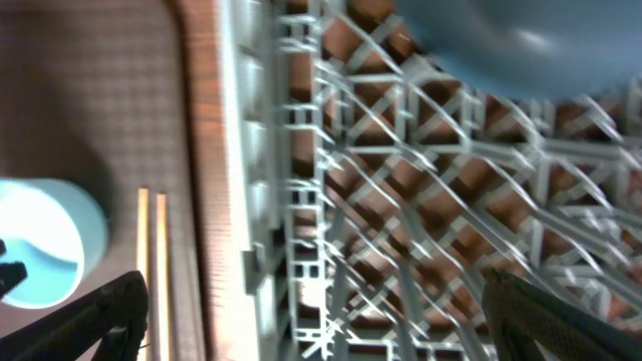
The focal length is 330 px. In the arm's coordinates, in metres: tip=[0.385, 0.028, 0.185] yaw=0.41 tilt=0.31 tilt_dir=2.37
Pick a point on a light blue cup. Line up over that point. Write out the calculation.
Light blue cup: at (52, 217)
Where the gripper would land: (345, 187)
Offset right in the picture ≈ -0.290 m
Offset up in the picture ≈ -0.038 m
Picture right, in the arm's axes = (cos(yaw), sin(yaw)) = (cos(0.41), sin(0.41)) = (0.917, 0.399)
Picture up, in the arm's axes = (-sin(yaw), cos(yaw)) = (-0.399, 0.917)
Move = offset right · picture right + offset up · picture up = -0.290 · (0.917, 0.399) + (-0.038) · (-0.399, 0.917) = (-0.251, -0.151) m
New position = tip + move = (0.385, 0.028) + (-0.251, -0.151) = (0.134, -0.123) m
Length of the move = √((-0.251)² + (-0.151)²) = 0.293 m
Lined up before the move (within 0.02 m)? 0.293 ≥ 0.02, so no
